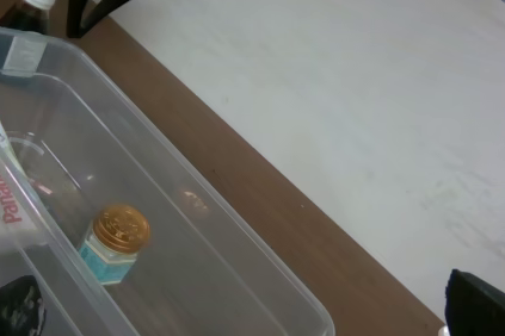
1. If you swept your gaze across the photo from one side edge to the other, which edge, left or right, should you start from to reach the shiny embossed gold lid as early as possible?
left
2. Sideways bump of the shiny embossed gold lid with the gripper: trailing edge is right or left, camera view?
right
